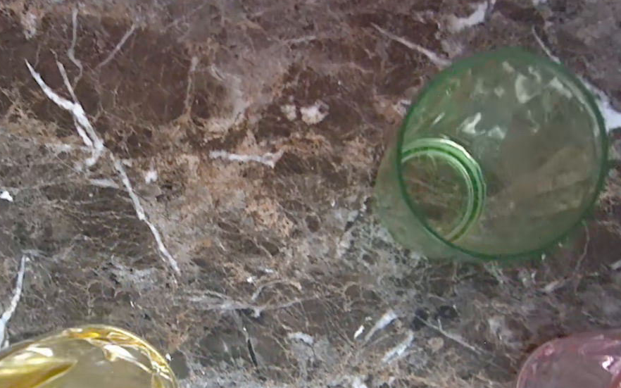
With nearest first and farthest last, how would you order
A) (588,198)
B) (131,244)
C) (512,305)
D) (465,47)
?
(588,198) < (131,244) < (512,305) < (465,47)

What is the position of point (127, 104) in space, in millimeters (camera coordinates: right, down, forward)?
(-121, -55, 310)

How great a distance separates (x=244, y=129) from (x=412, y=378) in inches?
7.04

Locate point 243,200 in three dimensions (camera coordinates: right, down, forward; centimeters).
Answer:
(-4.4, 0.5, 30.7)

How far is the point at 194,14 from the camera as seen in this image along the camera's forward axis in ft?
1.069

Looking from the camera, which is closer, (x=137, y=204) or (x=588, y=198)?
(x=588, y=198)

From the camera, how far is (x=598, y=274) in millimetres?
323

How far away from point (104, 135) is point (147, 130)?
0.029m

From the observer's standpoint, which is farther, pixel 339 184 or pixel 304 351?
pixel 339 184

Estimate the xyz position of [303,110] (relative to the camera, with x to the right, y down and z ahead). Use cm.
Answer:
(-0.8, -4.7, 32.2)

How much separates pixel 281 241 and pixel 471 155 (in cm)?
12.1

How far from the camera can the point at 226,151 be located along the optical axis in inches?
12.27

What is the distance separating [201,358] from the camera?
0.285 metres

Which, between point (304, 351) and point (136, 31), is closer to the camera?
point (304, 351)

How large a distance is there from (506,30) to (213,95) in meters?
0.179

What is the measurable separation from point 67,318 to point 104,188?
3.33 inches

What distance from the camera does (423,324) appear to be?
305 millimetres

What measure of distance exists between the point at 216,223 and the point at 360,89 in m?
0.119

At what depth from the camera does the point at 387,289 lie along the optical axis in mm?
307

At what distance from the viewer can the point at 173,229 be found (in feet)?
0.979

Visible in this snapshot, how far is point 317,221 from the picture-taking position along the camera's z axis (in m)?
0.310

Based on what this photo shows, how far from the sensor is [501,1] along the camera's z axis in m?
0.347

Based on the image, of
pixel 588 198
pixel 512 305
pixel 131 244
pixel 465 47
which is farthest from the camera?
pixel 465 47
